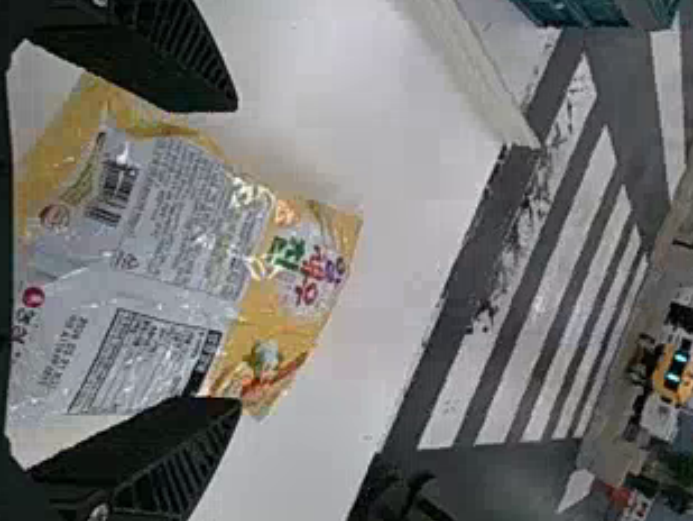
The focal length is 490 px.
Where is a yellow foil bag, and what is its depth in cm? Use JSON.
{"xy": [182, 268], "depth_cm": 27.4}
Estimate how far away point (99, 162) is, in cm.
24.2
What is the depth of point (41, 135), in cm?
24.4
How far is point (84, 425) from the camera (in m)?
0.274
